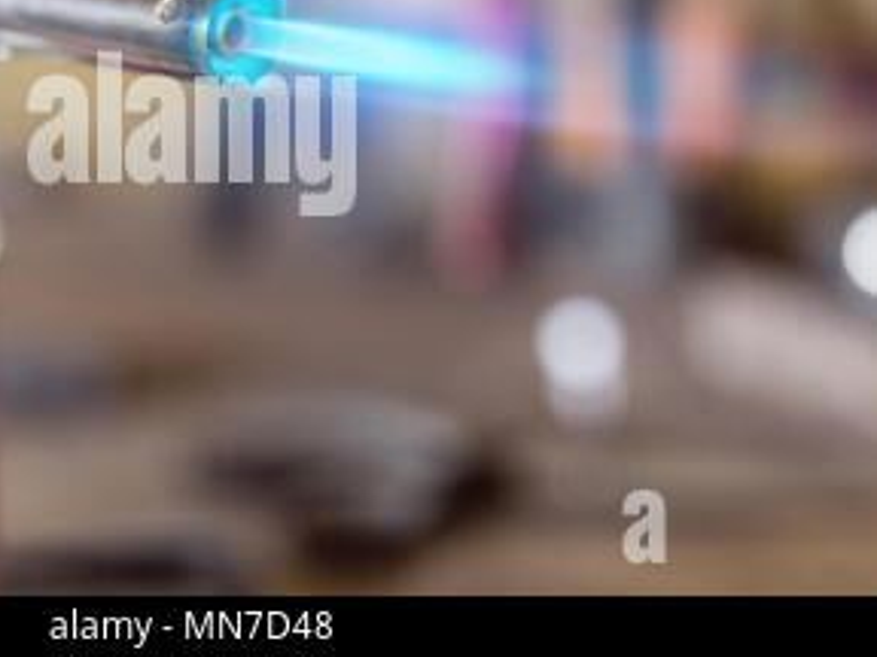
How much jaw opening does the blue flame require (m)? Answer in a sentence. The estimated width of the blue flame is 0.011 m.
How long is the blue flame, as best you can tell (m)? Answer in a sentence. End to end, the blue flame spans about 0.055 m.
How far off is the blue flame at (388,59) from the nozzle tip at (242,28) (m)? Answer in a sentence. From the nozzle tip at (242,28) to the blue flame at (388,59) it is 0.046 m.
